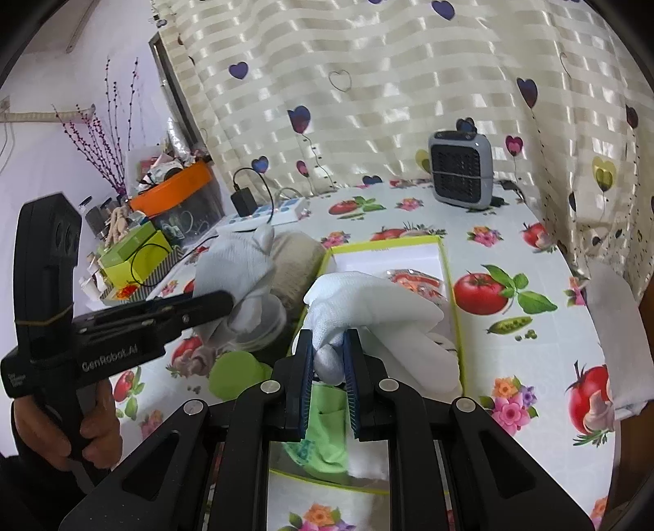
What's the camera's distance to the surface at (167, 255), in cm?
59.0 centimeters
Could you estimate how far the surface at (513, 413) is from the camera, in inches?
5.4 inches
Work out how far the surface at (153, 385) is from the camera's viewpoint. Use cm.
28.0 centimeters
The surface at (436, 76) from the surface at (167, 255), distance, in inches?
30.5 inches
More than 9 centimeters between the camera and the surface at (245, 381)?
yes
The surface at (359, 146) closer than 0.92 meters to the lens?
yes
